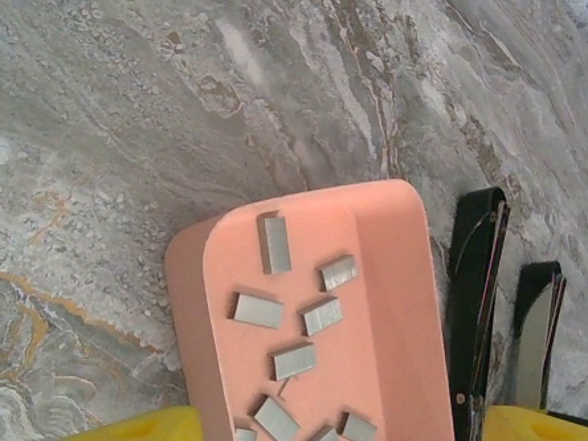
<question>Distance from camera: which is greater, the salmon tray at x=415, y=319 or the spot at x=113, y=429?</question>
<answer>The salmon tray at x=415, y=319</answer>
<question>What's the distance from my viewpoint to the desk at x=103, y=121?</question>
<answer>20.5 cm</answer>
<question>For the spot at x=403, y=9 and the spot at x=45, y=80, whose distance to the camera is larger?</question>
<answer>The spot at x=403, y=9</answer>
<question>What's the distance from my viewpoint to the spot at x=295, y=4?</question>
<answer>27.1 cm</answer>
<question>i need the depth for the spot at x=245, y=78</question>
<answer>24.9 cm</answer>
<question>I'd like to know which is nearer the camera: the spot at x=314, y=285 or the spot at x=99, y=268.</question>
<answer>The spot at x=99, y=268</answer>
